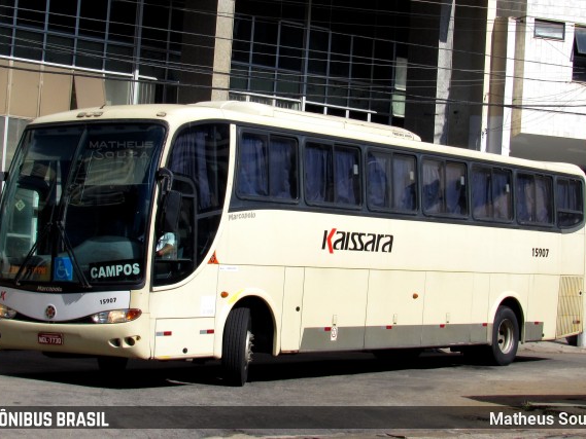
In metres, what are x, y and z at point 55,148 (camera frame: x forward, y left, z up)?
(12.17, 3.01, 0.90)

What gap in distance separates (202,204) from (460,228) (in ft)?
19.1

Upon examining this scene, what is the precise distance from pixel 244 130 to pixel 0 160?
50.8 ft

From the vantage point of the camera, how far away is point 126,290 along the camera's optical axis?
443 inches

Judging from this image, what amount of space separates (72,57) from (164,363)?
46.2 feet

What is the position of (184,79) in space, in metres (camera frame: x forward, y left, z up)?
(27.39, 3.08, 3.98)

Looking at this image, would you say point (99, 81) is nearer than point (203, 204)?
No

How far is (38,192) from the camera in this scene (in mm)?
11973

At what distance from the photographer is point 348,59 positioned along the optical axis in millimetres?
31866

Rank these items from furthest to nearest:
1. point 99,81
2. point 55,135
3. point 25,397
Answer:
point 99,81
point 55,135
point 25,397

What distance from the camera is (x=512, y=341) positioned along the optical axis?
702 inches

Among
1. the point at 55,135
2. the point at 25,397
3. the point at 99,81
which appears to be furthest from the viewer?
the point at 99,81

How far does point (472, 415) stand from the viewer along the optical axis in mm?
11219

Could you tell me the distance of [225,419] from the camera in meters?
9.91

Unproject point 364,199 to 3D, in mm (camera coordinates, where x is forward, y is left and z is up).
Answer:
(14450, -1064, 293)

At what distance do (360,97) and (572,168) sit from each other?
13552mm

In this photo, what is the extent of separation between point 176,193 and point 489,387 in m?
5.84

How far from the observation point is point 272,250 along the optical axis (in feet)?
42.6

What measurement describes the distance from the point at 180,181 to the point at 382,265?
434 centimetres

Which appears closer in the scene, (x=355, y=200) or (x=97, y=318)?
(x=97, y=318)

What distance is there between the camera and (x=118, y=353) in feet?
37.0

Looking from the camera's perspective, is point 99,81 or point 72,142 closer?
point 72,142

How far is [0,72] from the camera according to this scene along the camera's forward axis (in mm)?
26116
